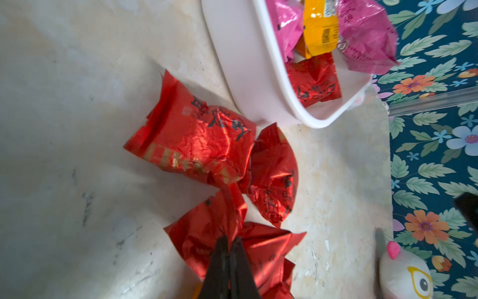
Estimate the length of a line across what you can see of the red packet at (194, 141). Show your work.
Actual size ≈ 4.8 cm
Opposite edges: (177, 172), (214, 106)
Size in pixels = √((214 − 177)² + (172 − 106)²) = 76 px
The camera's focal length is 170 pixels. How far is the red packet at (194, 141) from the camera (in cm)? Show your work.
Distance from the camera = focal length × actual size ÷ size in pixels = 170 × 4.8 ÷ 76 = 10.7 cm
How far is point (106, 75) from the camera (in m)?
0.106
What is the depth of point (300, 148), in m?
0.235
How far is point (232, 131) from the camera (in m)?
0.117
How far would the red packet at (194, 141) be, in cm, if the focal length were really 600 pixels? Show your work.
Distance from the camera = focal length × actual size ÷ size in pixels = 600 × 4.8 ÷ 76 = 37.9 cm
